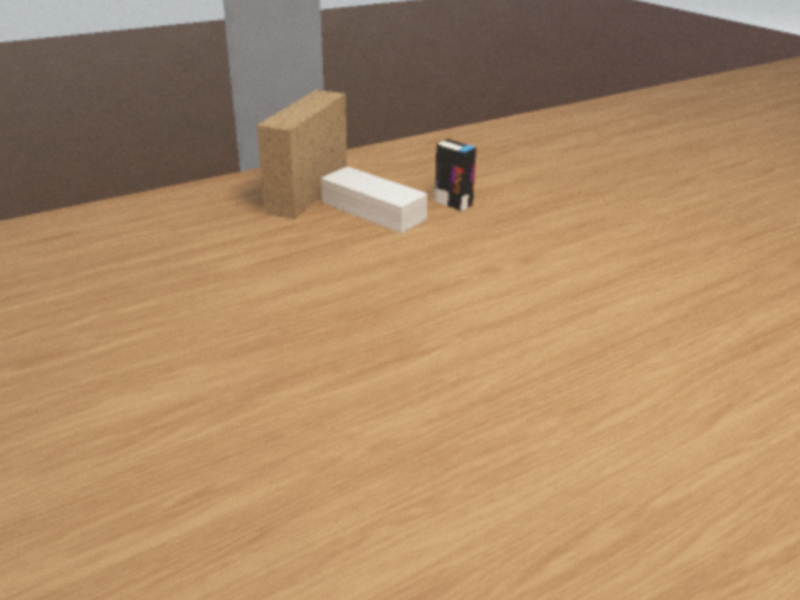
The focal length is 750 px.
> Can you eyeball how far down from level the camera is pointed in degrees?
32
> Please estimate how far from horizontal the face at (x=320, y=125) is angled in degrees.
90
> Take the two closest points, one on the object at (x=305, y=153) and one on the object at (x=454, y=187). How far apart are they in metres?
0.10
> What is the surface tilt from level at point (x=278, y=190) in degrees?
90
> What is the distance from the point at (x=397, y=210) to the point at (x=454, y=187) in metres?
0.07
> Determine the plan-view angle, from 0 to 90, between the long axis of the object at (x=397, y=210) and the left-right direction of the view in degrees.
39
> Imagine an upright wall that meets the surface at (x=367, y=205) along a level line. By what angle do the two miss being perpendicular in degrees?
89
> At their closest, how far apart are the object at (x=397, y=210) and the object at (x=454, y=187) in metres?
0.03
